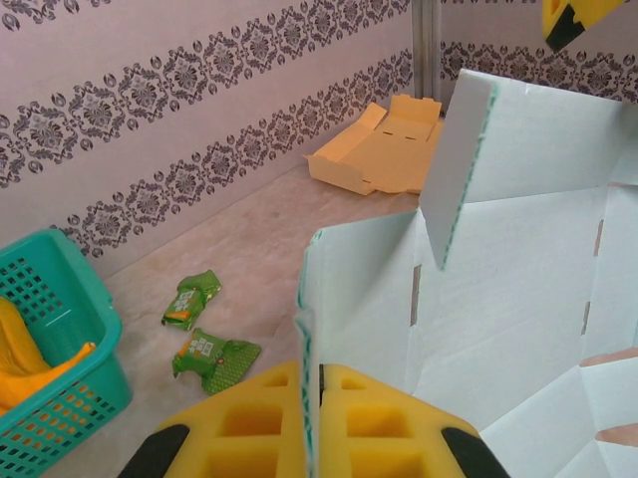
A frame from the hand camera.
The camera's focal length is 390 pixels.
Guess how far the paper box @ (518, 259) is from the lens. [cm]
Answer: 15 centimeters, roughly.
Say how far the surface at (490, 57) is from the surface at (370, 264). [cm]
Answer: 71 centimeters or so.
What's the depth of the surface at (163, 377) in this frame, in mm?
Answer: 403 millimeters, roughly.
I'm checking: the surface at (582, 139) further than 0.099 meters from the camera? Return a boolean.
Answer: true
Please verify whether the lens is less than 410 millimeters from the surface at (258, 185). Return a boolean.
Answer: false
